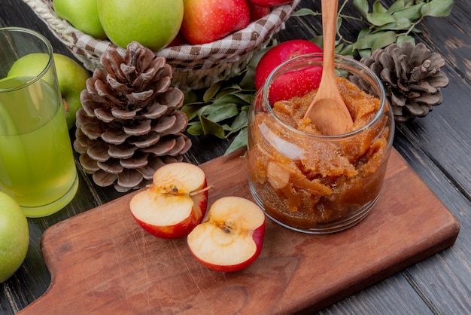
Along the camera's viewing axis, the green apple at (64, 78) is 0.85 metres out.
The camera's distance to the jar rim comes out to 0.79 metres.
The distance from the camera to the pine cone at (129, 119) is 0.80 metres.
From the viewpoint of this photo, the glass jar of apple jam is 0.72 metres away.
In camera coordinates, the spot at pixel (437, 67) has a depth of 0.84 metres.
